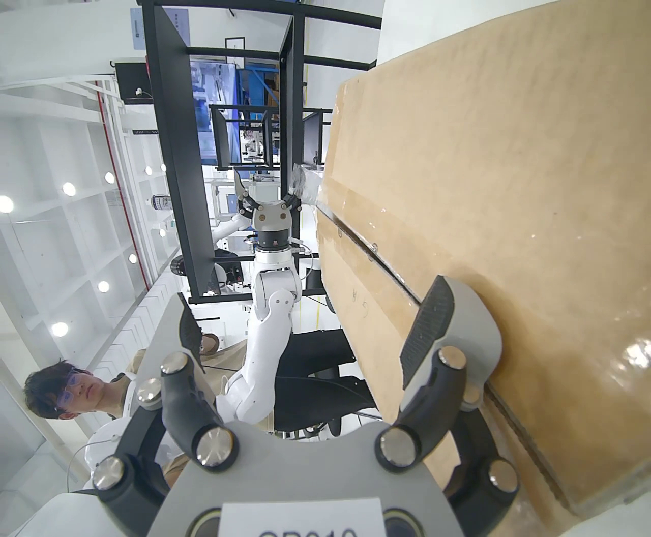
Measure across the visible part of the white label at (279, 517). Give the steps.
Actual size ≈ 3.3 cm
Opposite edges: (220, 517), (383, 517)
Apparent size = 383 - 220 = 163 px
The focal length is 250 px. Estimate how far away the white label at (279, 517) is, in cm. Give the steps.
Depth = focal length × actual size / apparent size = 250 × 3.3 / 163 = 5.1 cm
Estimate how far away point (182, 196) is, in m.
0.669
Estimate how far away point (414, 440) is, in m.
0.058
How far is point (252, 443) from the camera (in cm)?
6.0
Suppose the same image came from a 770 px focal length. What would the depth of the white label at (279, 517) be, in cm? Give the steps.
Depth = focal length × actual size / apparent size = 770 × 3.3 / 163 = 15.6 cm
